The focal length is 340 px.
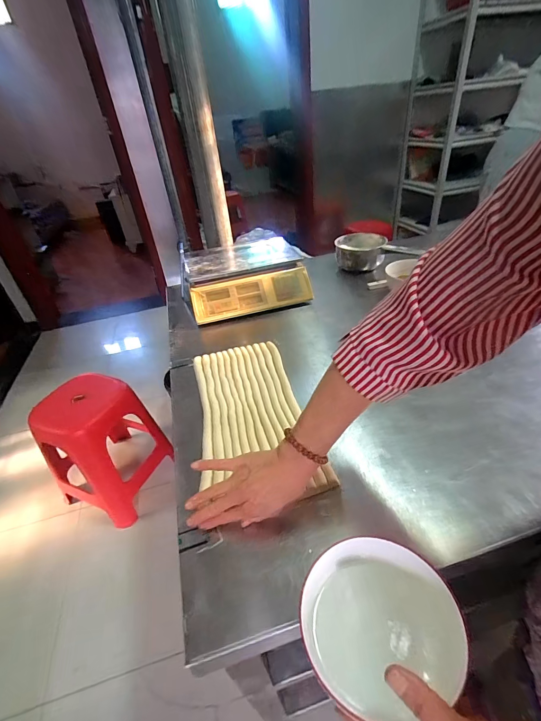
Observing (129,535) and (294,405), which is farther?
(129,535)

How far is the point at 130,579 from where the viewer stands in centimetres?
121.3

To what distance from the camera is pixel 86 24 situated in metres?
1.547

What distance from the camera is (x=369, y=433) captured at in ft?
1.874

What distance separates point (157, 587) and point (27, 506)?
0.728 metres

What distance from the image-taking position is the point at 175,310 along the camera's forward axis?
1028mm

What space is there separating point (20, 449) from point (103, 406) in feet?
2.926

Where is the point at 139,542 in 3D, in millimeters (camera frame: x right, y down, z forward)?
(-507, 706, 1302)

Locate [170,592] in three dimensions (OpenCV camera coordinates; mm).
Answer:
(-345, 799, 1156)

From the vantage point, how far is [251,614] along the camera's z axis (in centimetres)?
38.0

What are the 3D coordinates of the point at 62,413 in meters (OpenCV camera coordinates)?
(-0.762, 0.195, 1.229)

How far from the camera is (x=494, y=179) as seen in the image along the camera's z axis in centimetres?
216.9

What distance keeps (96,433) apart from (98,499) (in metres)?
0.272

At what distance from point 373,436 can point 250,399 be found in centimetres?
23.4

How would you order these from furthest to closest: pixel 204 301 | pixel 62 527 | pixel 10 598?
pixel 62 527
pixel 10 598
pixel 204 301

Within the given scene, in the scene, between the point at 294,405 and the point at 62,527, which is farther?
the point at 62,527

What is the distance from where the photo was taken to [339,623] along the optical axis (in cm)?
33.3

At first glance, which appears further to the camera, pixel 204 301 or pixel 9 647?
pixel 9 647

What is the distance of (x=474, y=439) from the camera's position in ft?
1.787

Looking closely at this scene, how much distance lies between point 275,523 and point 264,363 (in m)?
0.349

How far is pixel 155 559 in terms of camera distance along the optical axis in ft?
4.113

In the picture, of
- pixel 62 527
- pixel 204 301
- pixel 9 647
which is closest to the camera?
pixel 204 301

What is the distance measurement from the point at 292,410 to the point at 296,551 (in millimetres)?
238
